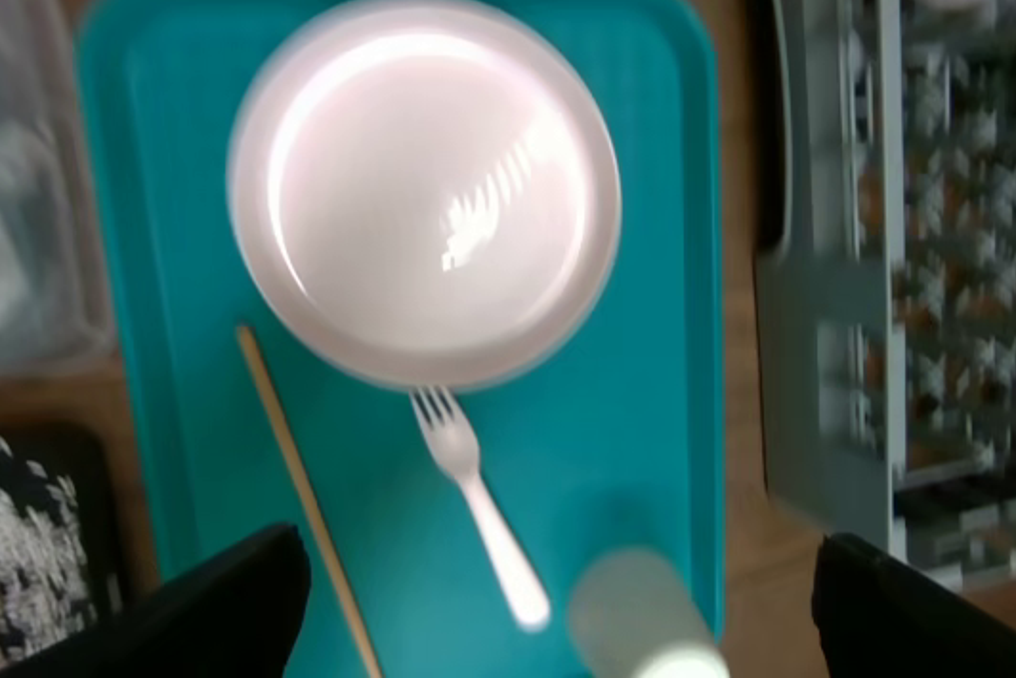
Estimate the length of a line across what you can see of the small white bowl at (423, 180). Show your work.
Real span ~ 18.7 cm
Opposite edges: (230, 190), (619, 190)
Apparent span = 619 - 230 = 389 px
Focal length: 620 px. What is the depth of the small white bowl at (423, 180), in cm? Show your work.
Depth = focal length * real span / apparent span = 620 * 18.7 / 389 = 29.8 cm
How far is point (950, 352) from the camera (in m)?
0.327
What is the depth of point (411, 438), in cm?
33.7
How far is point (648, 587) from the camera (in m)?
0.342
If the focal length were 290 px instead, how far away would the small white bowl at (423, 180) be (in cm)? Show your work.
Depth = focal length * real span / apparent span = 290 * 18.7 / 389 = 13.9 cm
